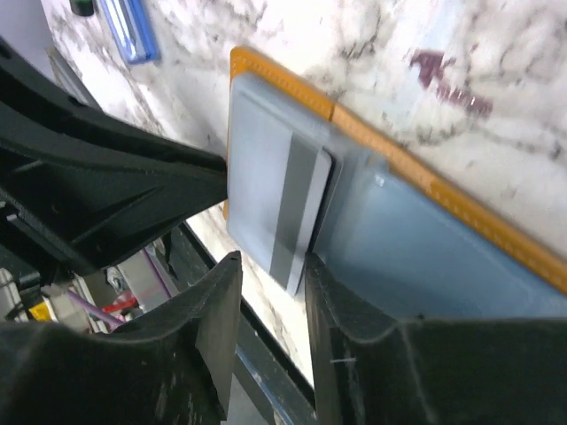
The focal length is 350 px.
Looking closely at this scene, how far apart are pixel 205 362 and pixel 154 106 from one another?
232 millimetres

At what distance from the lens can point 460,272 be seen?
0.10 m

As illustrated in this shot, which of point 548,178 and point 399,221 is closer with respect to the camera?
point 548,178

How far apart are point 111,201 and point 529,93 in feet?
0.54

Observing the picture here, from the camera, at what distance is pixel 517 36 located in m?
0.07

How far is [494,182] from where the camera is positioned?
89 mm

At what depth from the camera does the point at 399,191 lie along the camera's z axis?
10.2 cm

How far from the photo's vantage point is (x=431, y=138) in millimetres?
98

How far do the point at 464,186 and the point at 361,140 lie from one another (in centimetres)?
3.5

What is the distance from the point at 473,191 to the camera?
0.310 feet

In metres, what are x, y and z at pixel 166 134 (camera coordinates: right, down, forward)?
(-0.092, -0.062, 0.264)

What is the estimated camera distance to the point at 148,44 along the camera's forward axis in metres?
0.21

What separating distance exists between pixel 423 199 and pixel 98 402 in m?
0.09

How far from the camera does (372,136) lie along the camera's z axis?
111mm

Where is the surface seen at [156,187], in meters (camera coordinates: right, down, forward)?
(-0.063, -0.013, 0.167)

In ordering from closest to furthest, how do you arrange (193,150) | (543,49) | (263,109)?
(543,49) → (263,109) → (193,150)

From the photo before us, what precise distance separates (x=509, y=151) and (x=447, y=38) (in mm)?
32

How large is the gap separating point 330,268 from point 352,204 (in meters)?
0.03

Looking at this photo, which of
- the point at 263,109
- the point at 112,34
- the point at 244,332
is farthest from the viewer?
the point at 244,332

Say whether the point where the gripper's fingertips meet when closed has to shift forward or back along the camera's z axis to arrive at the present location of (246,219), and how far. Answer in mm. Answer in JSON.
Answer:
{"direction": "forward", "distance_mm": 28}

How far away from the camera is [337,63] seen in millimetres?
114

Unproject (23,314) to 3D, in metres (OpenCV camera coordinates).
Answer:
(-1.515, 0.575, 1.976)

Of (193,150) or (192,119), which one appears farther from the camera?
(192,119)

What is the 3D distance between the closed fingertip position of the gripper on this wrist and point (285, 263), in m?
0.02

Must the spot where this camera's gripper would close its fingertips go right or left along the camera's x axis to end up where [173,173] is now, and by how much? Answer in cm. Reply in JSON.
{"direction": "left", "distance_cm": 4.8}

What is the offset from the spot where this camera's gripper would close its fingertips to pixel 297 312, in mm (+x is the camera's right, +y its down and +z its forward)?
(12, 38, 58)

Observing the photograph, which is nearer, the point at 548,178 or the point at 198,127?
the point at 548,178
